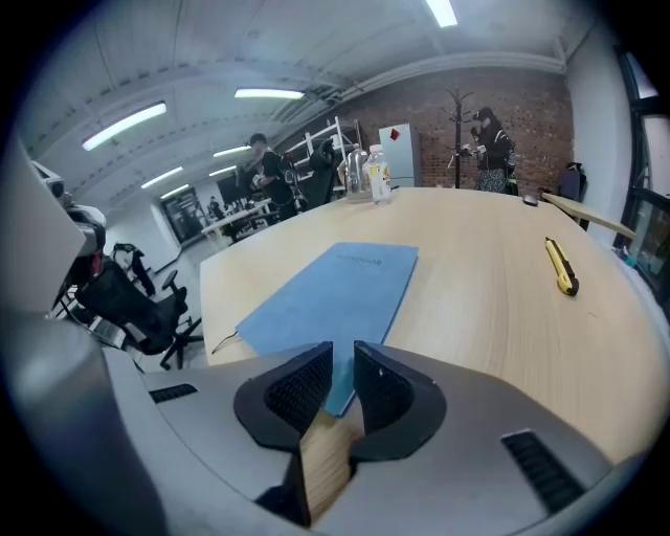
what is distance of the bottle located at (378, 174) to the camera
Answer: 453 mm
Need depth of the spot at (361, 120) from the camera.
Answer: 2793 mm
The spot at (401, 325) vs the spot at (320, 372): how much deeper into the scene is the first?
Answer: 44 mm
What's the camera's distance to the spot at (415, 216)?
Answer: 365 mm
